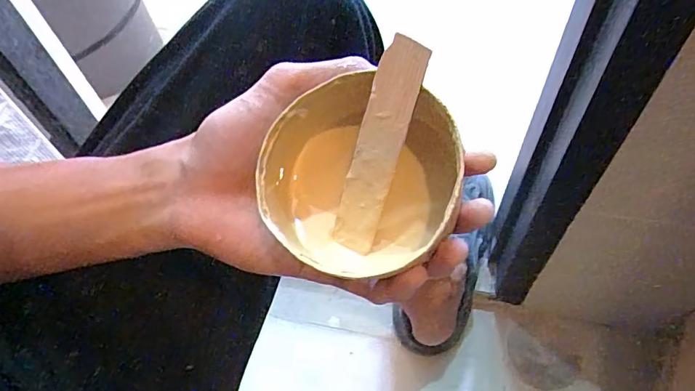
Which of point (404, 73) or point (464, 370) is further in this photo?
point (464, 370)

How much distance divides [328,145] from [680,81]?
0.850ft

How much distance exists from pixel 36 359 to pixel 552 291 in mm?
548

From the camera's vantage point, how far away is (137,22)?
3.152 feet

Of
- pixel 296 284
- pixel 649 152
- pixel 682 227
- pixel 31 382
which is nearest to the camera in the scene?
pixel 31 382

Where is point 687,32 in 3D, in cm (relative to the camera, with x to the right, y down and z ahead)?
(21.0, -10.1, 29.9)

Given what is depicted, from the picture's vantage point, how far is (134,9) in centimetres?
93.1

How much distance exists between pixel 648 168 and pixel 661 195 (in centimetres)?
4.2

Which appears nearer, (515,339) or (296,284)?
(515,339)

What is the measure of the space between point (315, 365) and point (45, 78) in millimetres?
509

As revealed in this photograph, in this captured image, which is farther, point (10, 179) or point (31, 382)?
point (31, 382)

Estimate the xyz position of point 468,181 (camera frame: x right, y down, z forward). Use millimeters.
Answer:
(170, -20, 681)

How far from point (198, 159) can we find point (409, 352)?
53.5 cm

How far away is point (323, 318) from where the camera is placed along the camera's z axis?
0.711 m

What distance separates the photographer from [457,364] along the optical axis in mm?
660

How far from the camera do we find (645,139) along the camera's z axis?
1.245 feet

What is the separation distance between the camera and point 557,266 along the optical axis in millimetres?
562

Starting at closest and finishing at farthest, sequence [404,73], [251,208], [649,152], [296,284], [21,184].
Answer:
[404,73] < [251,208] < [21,184] < [649,152] < [296,284]

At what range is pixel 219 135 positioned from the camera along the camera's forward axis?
22.2cm

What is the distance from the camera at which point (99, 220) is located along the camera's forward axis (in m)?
0.245

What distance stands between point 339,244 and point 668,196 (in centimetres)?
35.2

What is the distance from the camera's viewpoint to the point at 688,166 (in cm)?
39.4

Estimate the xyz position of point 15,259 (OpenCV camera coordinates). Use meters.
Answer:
(-0.180, 0.035, 0.263)
